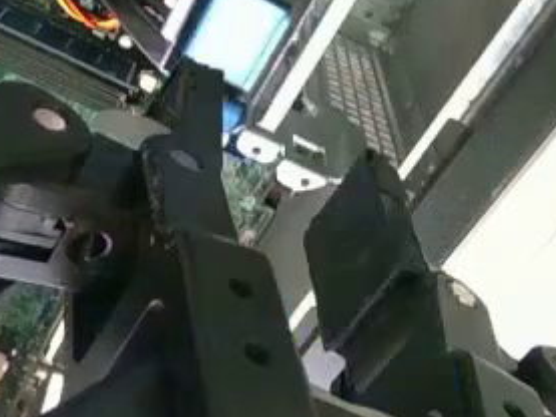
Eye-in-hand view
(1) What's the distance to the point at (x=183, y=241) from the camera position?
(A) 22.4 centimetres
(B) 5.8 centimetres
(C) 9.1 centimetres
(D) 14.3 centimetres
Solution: C
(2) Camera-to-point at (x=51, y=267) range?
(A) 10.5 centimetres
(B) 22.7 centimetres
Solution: A
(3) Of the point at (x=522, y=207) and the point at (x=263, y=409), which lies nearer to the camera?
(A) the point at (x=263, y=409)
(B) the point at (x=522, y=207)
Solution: A
